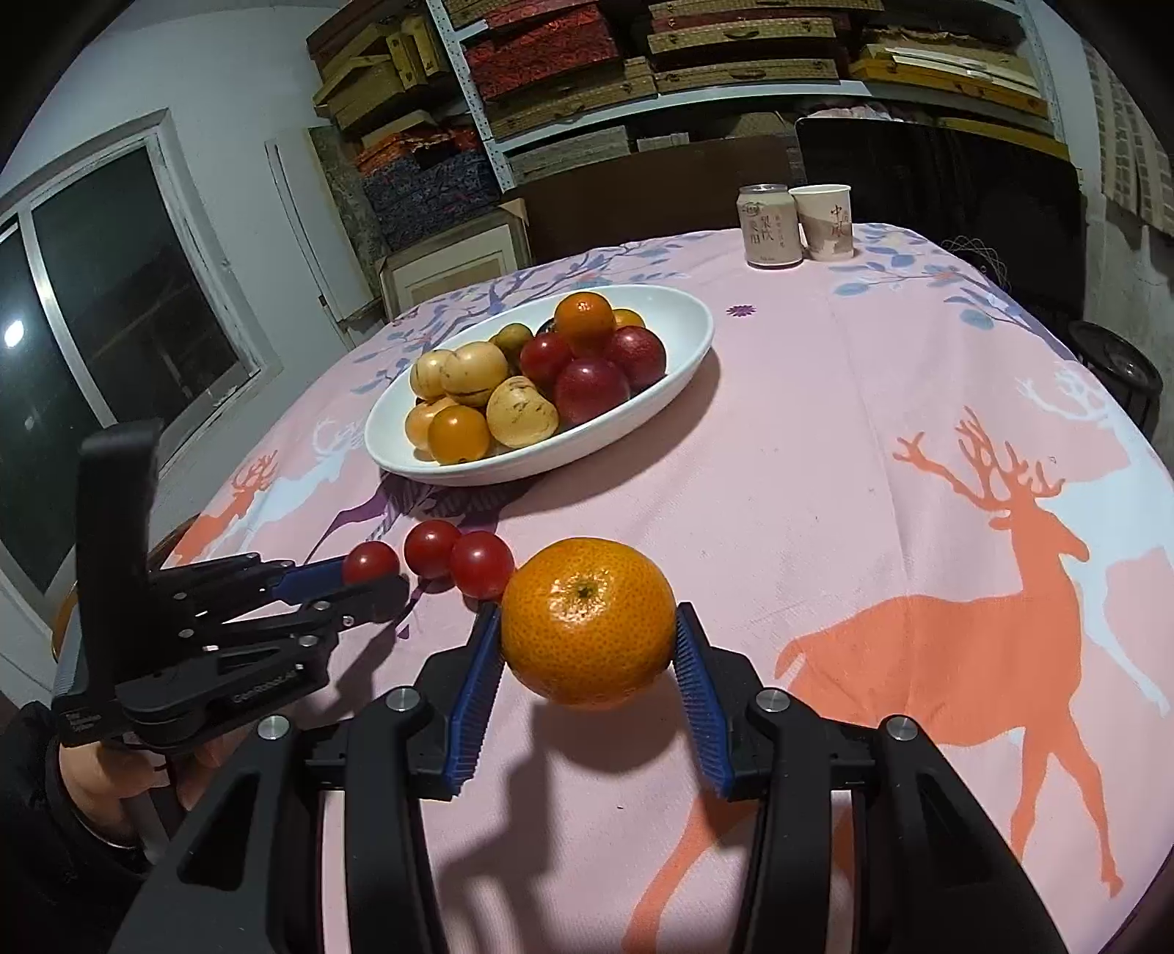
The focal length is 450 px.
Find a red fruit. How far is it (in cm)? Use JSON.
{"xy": [593, 385], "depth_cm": 23.2}
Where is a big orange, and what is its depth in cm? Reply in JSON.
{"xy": [588, 610], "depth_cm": 10.3}
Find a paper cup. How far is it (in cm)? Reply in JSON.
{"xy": [825, 207], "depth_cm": 35.1}
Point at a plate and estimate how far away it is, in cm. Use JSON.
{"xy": [682, 323], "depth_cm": 30.3}
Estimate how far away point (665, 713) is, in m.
0.14
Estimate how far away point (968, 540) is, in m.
0.14
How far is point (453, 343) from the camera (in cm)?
38.7
